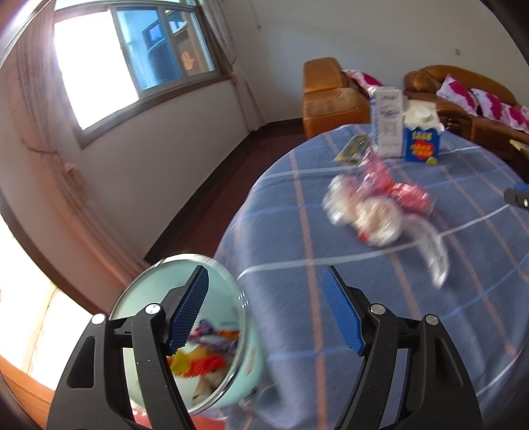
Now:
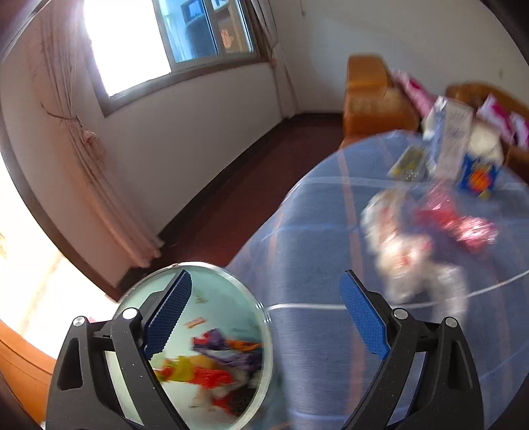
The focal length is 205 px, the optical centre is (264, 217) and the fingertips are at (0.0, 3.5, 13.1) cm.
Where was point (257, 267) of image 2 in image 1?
[230, 256]
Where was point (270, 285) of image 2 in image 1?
[238, 260]
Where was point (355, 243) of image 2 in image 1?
[304, 216]
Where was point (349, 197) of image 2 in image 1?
[297, 185]
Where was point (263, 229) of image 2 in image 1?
[231, 223]
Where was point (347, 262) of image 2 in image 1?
[297, 231]
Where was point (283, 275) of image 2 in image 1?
[247, 248]
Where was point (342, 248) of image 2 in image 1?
[292, 221]
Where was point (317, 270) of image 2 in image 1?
[273, 240]
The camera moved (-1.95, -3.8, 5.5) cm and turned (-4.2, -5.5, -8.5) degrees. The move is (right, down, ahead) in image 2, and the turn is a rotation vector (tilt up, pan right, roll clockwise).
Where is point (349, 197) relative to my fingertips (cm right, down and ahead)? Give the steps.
Same point in image 1: (297, 185)
Lens distortion: too large to triangulate
Depth by eye ≈ 25.0 cm
Right of the camera ≈ 11.0 cm
Down from the camera ≈ -2.6 cm
Offset = (right, down, depth) − fingertips = (11.0, -2.6, 25.0) − (0.0, 3.5, 13.1) = (11.0, -6.1, 11.9) cm
Between the fingers? no
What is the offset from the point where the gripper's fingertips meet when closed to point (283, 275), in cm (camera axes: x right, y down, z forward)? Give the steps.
Same point in image 1: (247, 248)
Lens distortion: small
Without the rotation = (247, 248) rotated by (4.2, 5.5, 8.5) degrees = (263, 231)
Parallax in y = 231 − 275 = -44 px
Pixels from centre = 231 − 217 = 14 px
Depth = (focal length × move down − pixels from centre × move ahead) / parallax = (205 × (-3.8) − 14 × 5.5) / (-44) = (-779 − 77) / (-44) = -856 / (-44) = 19.5 cm
Right of the camera ≈ 1.8 cm
Down from the camera ≈ 5.7 cm
Offset = (right, down, depth) − fingertips = (1.8, 5.7, 19.5) − (0.0, 3.5, 13.1) = (1.8, 2.2, 6.4) cm
Between the fingers? no
